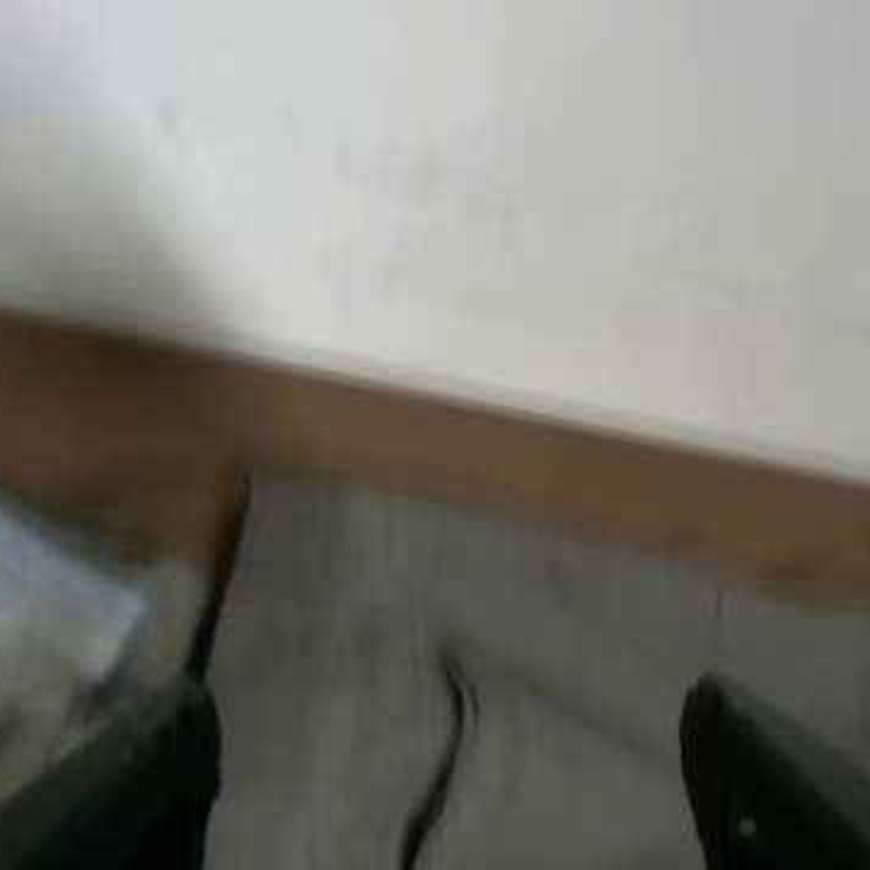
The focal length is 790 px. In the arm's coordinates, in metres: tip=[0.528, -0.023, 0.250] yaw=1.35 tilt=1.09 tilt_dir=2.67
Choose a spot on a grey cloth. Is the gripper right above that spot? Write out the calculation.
Grey cloth: at (443, 631)
Going straight down, the gripper lands at: (137, 864)
Error right in the picture ≈ 0.121 m
Error up in the picture ≈ 0.107 m
Picture right, in the arm's axes = (cos(yaw), sin(yaw)) = (cos(1.35), sin(1.35)) = (0.219, 0.976)
Picture up, in the arm's axes = (-sin(yaw), cos(yaw)) = (-0.976, 0.219)
Move = error right × picture right + error up × picture up = 0.121 × (0.219, 0.976) + 0.107 × (-0.976, 0.219) = (-0.078, 0.142) m
Target = tip + move = (0.528, -0.023) + (-0.078, 0.142) = (0.450, 0.119) m
Length of the move = √((-0.078)² + 0.142²) = 0.162 m
Lined up (within 0.02 m)? 0.162 ≥ 0.02, so no
